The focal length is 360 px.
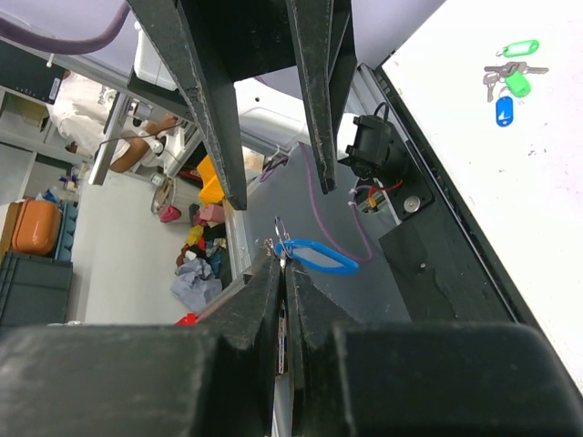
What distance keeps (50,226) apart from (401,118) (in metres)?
2.27

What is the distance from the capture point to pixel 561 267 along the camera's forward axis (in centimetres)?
43.0

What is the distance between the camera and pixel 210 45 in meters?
0.15

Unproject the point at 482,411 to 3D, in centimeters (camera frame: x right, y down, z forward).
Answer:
(1.6, 1.6, 2.9)

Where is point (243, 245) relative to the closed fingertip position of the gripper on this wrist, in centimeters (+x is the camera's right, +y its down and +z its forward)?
(-12.3, 5.8, 83.8)

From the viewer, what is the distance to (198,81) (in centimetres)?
13.0

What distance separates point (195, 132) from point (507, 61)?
3.740 feet

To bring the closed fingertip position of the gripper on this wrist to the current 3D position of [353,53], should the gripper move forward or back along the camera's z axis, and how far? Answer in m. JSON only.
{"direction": "forward", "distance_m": 0.020}

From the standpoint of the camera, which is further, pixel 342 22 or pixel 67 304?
pixel 67 304

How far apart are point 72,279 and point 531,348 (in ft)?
8.31

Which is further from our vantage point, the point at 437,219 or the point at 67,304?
the point at 67,304

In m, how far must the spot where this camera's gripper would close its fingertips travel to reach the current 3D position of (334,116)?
0.07

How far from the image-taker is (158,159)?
5.258 ft

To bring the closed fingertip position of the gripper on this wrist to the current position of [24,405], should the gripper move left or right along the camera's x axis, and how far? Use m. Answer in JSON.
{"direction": "left", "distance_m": 0.019}

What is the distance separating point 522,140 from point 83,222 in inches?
102.59

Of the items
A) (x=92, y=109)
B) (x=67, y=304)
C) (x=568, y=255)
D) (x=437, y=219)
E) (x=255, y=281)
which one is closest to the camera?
(x=255, y=281)

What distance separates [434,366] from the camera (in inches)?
1.25

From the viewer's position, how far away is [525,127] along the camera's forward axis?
0.50m

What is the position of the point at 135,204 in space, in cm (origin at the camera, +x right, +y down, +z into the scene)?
(-120.2, -10.0, 278.4)

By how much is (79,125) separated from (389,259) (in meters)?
1.29

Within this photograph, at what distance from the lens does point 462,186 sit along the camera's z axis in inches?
21.83

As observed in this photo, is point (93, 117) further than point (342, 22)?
Yes

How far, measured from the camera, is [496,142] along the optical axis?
0.53 meters

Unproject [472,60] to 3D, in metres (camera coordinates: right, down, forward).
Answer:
(0.305, -0.262, 0.594)

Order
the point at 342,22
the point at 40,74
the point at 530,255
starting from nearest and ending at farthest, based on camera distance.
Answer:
the point at 342,22, the point at 530,255, the point at 40,74

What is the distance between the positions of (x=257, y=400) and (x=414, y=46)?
2.555ft

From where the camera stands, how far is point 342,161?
1.886ft
